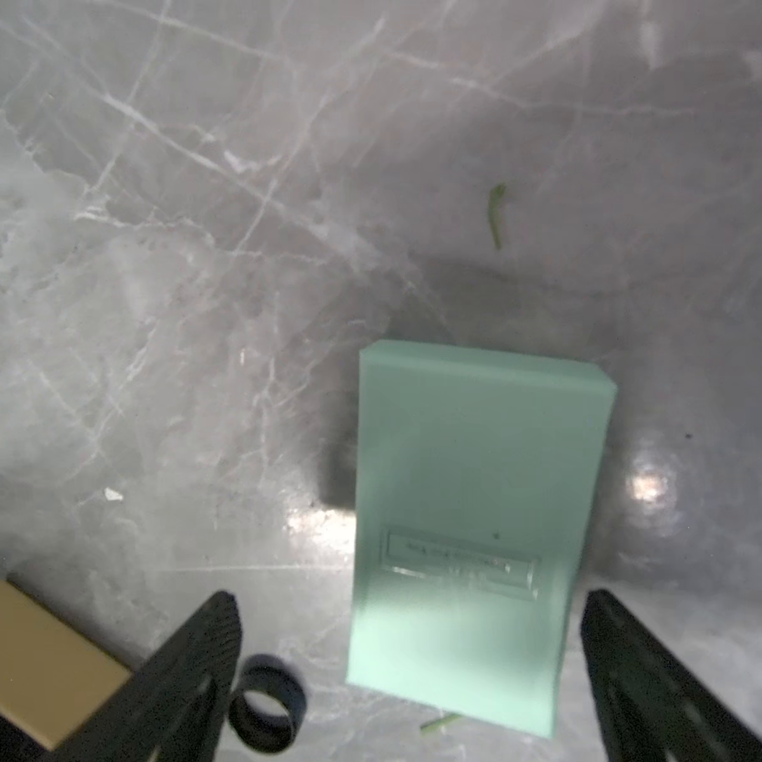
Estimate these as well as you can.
the tan box at <42, 676> depth from viewpoint: 131 millimetres
Wrist camera up/down from the tool axis toward the tan box at <42, 676>: Down
the tan box at <42, 676> lateral offset from the jaws: Left 110 millimetres
